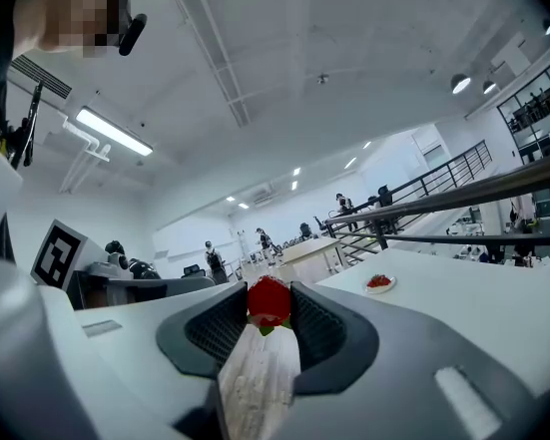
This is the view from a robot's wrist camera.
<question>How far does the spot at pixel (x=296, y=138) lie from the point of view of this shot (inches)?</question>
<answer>106.8 inches</answer>
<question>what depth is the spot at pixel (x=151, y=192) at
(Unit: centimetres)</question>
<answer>280.5 centimetres</answer>
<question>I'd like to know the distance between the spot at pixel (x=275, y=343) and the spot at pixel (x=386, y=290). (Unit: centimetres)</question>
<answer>160.9 centimetres</answer>
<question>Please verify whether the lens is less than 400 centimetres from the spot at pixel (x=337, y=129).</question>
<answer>yes</answer>
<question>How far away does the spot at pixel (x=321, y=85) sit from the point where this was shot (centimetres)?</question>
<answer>250.4 centimetres</answer>
